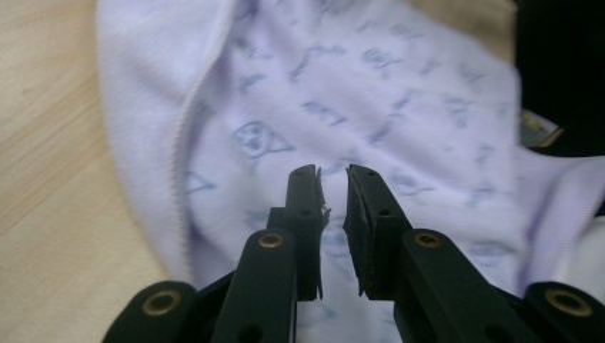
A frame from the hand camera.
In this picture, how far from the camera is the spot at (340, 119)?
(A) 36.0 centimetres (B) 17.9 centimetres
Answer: (B)
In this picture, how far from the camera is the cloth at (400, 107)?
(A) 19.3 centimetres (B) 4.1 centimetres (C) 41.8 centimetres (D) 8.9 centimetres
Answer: (A)
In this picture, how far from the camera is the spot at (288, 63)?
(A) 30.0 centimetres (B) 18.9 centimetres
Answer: (B)
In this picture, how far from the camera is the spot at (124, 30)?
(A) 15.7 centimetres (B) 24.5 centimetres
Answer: (A)
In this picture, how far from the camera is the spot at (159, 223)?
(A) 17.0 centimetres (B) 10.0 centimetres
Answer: (B)
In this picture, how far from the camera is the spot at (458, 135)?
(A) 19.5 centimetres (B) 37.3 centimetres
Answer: (A)
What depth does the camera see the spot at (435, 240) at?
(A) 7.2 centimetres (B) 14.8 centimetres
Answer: (A)
